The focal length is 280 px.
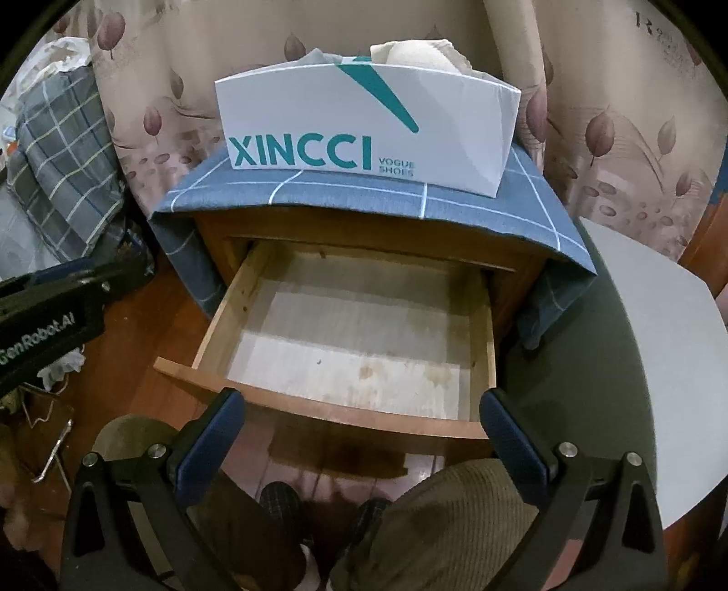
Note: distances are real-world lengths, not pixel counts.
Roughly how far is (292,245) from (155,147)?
1.710 ft

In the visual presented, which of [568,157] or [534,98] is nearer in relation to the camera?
[534,98]

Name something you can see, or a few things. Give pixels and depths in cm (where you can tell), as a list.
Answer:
- nightstand [364,237]: 29.8 cm
- pale desk [637,318]

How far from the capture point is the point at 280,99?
0.648ft

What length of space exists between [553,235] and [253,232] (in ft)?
1.081

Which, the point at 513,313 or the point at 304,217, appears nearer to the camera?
the point at 304,217

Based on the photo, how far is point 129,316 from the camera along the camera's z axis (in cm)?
72.9

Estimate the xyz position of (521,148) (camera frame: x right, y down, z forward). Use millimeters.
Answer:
(248, -250, 336)

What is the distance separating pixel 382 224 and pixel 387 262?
0.673ft

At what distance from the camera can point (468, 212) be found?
0.683 feet

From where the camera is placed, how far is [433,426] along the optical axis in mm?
206

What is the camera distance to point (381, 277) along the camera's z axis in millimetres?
464

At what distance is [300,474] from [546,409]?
1.558ft

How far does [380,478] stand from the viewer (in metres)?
0.499

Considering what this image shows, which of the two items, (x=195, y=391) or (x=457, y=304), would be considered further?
(x=457, y=304)

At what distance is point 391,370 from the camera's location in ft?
1.214

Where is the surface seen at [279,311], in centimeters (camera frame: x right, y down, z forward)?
(-13.0, 0.5, 42.4)

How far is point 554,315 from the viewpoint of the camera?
268mm
